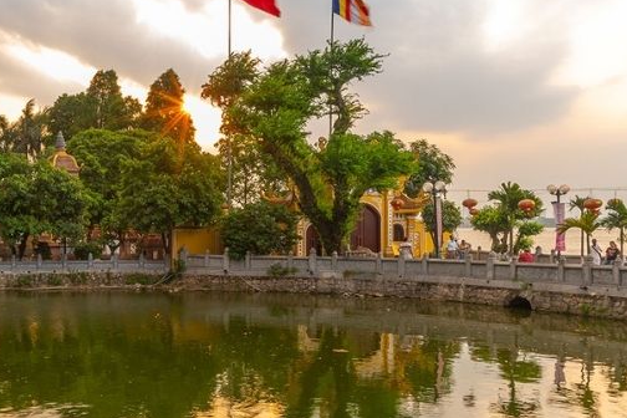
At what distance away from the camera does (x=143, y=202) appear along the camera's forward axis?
32734 millimetres

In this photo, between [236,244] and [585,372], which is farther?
[236,244]

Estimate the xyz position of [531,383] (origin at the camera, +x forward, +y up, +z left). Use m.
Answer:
(15.50, -3.52, -4.24)

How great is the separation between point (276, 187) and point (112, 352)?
2405 centimetres

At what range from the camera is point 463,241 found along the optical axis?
36.0m

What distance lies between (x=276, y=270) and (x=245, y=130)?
6700 millimetres

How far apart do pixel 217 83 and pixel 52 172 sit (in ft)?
30.4

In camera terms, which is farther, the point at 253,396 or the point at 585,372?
the point at 585,372

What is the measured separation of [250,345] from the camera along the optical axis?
18996 millimetres

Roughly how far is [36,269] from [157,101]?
26.2 metres

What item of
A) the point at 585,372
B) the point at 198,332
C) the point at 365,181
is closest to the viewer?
the point at 585,372

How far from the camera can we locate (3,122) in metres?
53.7

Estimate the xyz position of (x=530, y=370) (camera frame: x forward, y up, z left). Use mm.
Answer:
(16981, -3556, -4620)

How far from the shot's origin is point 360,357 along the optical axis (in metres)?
17.8

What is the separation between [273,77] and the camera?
31650 mm

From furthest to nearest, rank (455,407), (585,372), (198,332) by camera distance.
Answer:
(198,332), (585,372), (455,407)

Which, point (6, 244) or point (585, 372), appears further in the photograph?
point (6, 244)

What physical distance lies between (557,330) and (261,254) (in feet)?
50.5

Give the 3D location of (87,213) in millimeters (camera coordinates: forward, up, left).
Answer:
(34312, -247, 11599)

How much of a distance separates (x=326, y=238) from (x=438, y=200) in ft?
18.6

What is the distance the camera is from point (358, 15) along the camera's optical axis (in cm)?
3107

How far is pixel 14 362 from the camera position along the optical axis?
1527 cm

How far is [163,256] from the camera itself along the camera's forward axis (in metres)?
36.4
